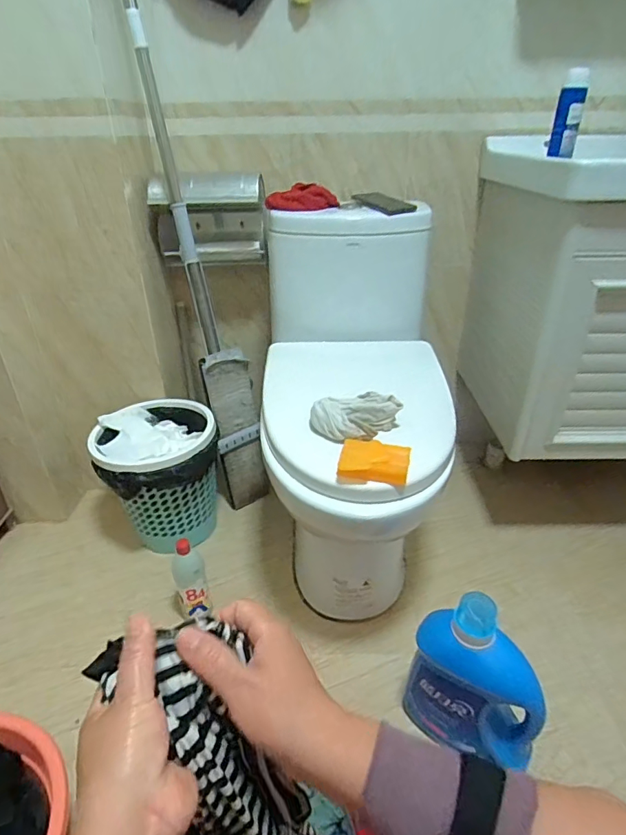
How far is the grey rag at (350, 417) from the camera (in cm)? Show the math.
Opposite edges: (309, 420), (402, 408)
True size ≈ 15.5 cm
Apparent size = sqrt((402 - 309)^2 + (420 - 408)^2) = 94 px
Focal length ≈ 480 px
Depth = focal length * true size / apparent size = 480 * 15.5 / 94 = 79.1 cm
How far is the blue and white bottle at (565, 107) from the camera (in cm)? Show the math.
Opposite edges: (580, 67), (557, 158)
True size ≈ 17.2 cm
Apparent size = sqrt((580 - 557)^2 + (158 - 67)^2) = 94 px
Depth = focal length * true size / apparent size = 480 * 17.2 / 94 = 87.8 cm
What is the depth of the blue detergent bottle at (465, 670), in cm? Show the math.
Opposite edges: (477, 591), (477, 755)
True size ≈ 24.4 cm
Apparent size = 755 - 591 = 164 px
Depth = focal length * true size / apparent size = 480 * 24.4 / 164 = 71.4 cm
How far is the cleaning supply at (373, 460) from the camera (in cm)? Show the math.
Opposite edges: (338, 460), (409, 465)
True size ≈ 10.6 cm
Apparent size = sqrt((409 - 338)^2 + (465 - 460)^2) = 71 px
Depth = focal length * true size / apparent size = 480 * 10.6 / 71 = 71.7 cm
